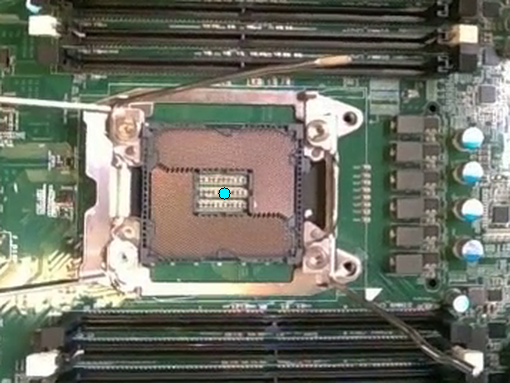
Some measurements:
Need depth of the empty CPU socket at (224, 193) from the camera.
Maybe 208 millimeters.
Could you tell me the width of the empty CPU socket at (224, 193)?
It's about 58 millimeters across.
